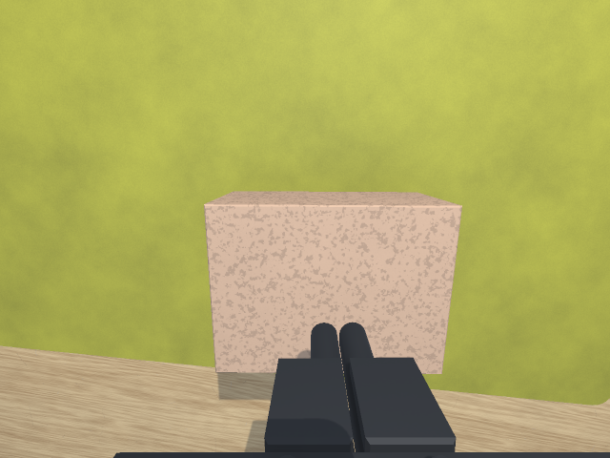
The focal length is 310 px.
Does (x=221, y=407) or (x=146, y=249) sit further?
(x=221, y=407)

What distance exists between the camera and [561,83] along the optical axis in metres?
0.204

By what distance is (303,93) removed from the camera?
0.675 ft

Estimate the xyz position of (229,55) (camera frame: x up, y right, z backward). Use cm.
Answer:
(11.4, -5.0, -20.1)

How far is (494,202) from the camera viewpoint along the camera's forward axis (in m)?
0.222

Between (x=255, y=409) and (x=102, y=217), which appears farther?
(x=255, y=409)

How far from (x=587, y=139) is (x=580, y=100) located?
1.07 inches

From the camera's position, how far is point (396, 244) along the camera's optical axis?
15.9 centimetres

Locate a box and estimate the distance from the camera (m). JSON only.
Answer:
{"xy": [329, 274], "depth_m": 0.163}

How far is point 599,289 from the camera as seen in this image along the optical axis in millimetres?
236

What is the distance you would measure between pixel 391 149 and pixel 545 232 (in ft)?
0.434

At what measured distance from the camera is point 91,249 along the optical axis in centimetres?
23.1

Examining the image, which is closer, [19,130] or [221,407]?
[19,130]

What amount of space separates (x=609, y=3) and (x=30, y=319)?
1.537 ft

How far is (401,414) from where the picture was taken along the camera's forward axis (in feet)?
0.266

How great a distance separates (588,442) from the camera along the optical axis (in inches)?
10.59

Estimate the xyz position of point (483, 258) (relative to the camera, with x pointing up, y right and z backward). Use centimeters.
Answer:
(-2.2, 13.5, -23.1)

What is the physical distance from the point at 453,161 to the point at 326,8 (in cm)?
13.2
